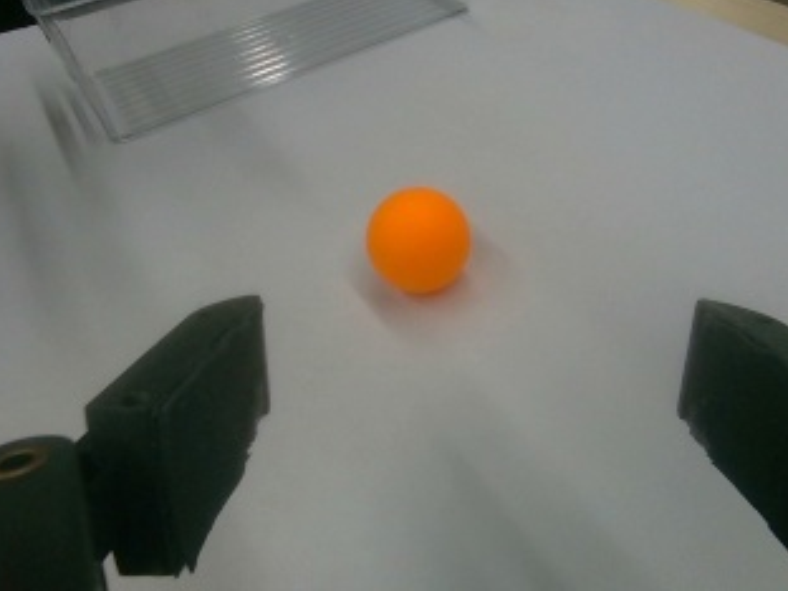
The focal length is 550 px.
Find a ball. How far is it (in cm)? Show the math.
Position in the image: (417, 238)
Edges: (419, 188), (419, 296)
Apparent size = 296 − 188 = 108 px
Actual size ≈ 4.1 cm
Depth = focal length × actual size ÷ apparent size = 550 × 4.1 ÷ 108 = 20.9 cm
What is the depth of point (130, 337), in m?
0.217
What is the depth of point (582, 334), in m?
0.205
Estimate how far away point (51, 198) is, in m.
0.277
